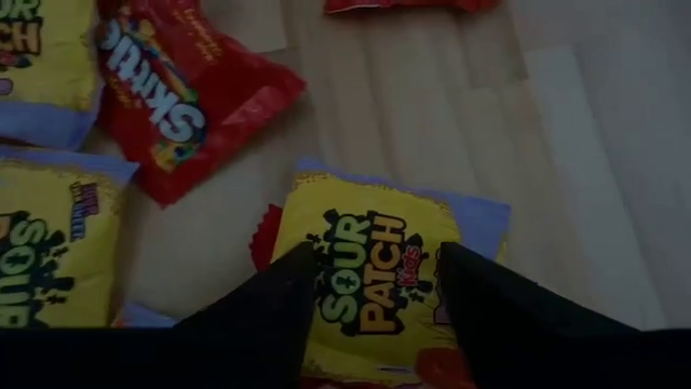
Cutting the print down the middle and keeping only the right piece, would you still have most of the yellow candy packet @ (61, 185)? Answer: no
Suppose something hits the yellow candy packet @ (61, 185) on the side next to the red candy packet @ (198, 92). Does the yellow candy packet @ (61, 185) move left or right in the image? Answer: left
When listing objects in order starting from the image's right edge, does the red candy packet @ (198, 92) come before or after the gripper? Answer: after
